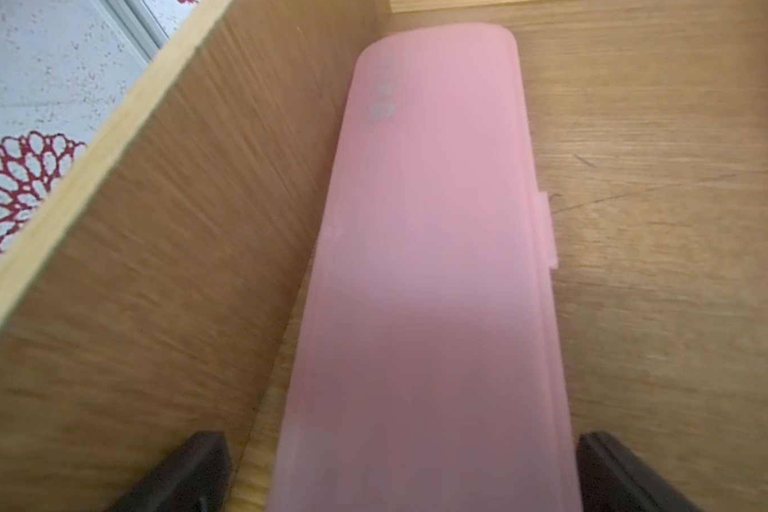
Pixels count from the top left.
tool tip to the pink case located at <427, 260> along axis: 3.7 cm
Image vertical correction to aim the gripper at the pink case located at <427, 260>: Up
